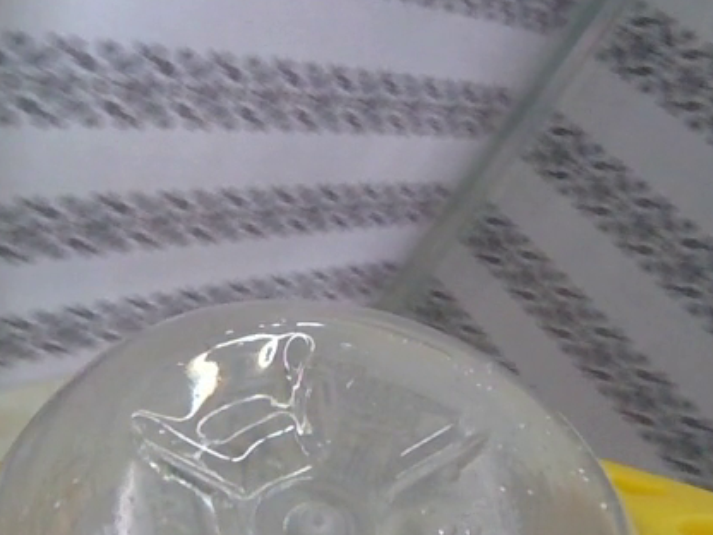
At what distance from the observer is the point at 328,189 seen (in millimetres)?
697

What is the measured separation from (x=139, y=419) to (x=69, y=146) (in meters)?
0.446

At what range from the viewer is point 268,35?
501 millimetres

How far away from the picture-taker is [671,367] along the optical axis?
711 mm

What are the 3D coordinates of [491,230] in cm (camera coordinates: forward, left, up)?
(83.7, -16.2, 4.5)

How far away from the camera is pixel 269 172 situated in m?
0.622

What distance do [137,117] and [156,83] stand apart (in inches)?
1.23

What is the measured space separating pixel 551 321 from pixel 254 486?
763 mm

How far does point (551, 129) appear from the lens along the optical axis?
76.3cm

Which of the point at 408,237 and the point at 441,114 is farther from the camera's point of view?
the point at 408,237

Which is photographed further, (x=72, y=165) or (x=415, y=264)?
(x=415, y=264)

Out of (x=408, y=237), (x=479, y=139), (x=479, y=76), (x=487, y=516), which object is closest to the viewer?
(x=487, y=516)

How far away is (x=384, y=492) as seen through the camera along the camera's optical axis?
0.075m

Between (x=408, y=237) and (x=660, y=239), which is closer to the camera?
(x=660, y=239)

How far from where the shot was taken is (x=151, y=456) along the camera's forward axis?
0.073 meters

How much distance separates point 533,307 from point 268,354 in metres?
0.757

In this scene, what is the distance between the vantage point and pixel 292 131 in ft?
1.962

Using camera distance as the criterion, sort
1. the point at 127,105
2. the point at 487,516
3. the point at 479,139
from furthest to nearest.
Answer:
the point at 479,139 > the point at 127,105 > the point at 487,516

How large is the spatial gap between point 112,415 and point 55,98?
0.419 metres

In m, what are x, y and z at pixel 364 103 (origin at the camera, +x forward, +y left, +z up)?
(0.627, -0.007, 0.153)

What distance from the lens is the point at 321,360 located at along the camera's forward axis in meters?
0.089

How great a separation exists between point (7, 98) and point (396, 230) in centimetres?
51.5

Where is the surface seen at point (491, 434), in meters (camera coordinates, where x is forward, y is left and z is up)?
(0.083, -0.016, -0.020)
